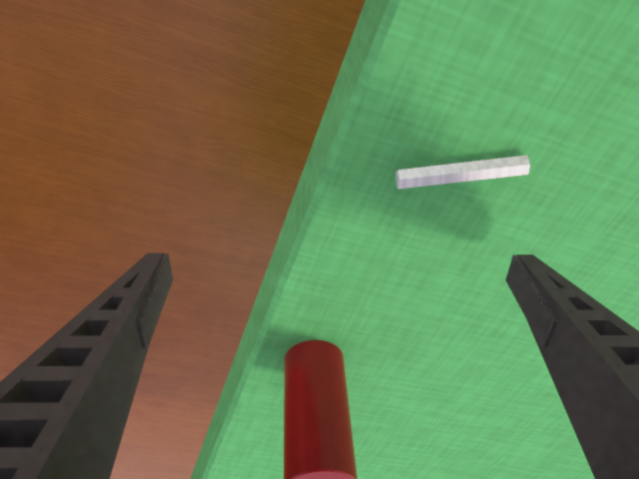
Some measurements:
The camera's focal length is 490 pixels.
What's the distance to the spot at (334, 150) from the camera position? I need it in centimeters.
12.9

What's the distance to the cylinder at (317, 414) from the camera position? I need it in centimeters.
14.8

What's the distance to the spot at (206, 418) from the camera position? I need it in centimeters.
126.8

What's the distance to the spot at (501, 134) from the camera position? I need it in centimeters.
12.8

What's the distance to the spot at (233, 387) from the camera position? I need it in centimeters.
20.0

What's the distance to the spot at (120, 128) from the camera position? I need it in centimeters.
77.8

